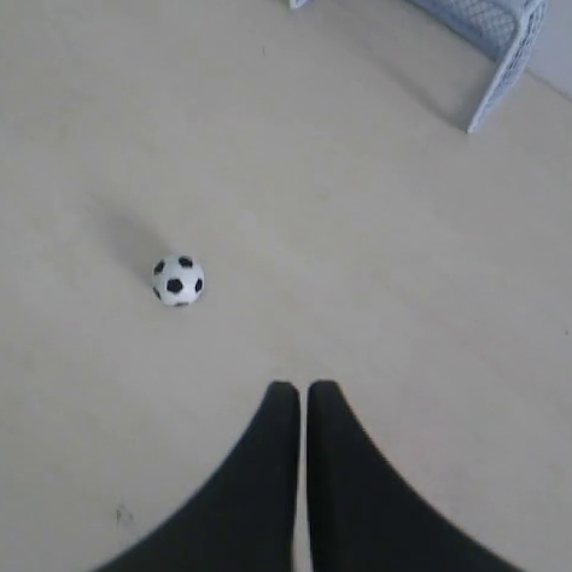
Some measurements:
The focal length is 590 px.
I want to know the distance between the gripper fingertips and the ball located at (177, 276). Tell me briefly.

29.5cm, roughly.

